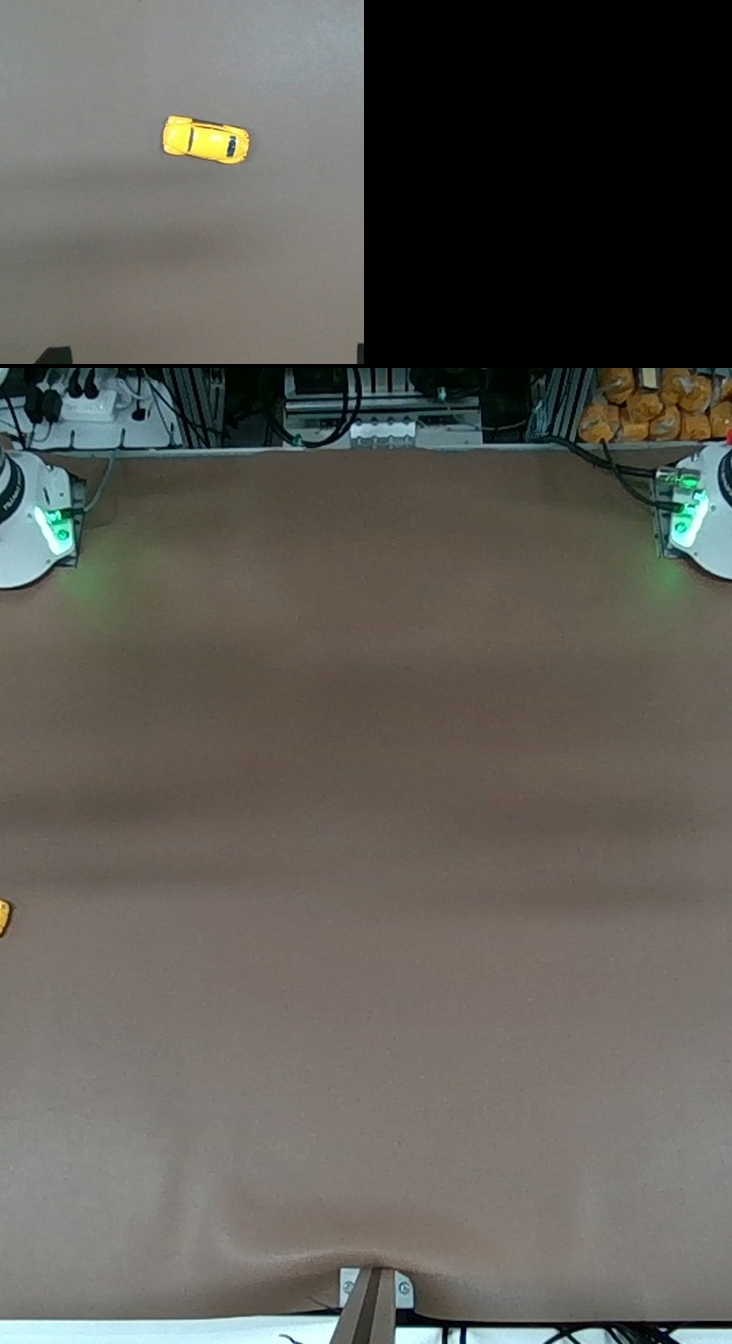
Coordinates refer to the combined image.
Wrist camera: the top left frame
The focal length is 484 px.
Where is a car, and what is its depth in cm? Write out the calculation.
Location: (206, 140)
Opposite edges: (162, 133), (249, 148)
Size in the image = sqrt((249 - 162)**2 + (148 - 133)**2) = 88 px
Real size ~ 10.6 cm
Depth = focal length * real size / size in the image = 484 * 10.6 / 88 = 58.3 cm
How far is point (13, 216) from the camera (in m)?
0.638
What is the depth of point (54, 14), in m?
0.595
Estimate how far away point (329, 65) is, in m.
0.599
